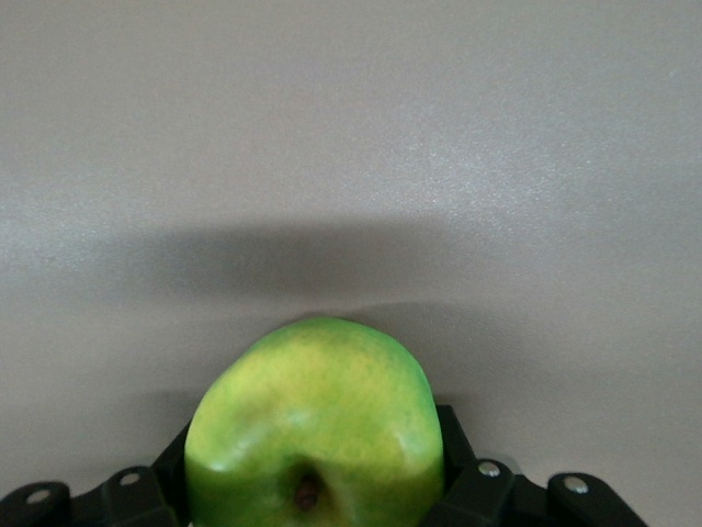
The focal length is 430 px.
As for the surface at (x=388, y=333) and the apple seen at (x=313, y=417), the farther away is the surface at (x=388, y=333).
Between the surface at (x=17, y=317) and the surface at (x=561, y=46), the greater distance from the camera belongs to the surface at (x=17, y=317).
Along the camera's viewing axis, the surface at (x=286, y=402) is 11.3 centimeters out.
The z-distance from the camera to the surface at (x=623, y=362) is 16.2 centimeters.
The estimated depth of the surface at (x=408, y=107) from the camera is 15.7 centimeters.
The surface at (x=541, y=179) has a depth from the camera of 15.7 centimeters.
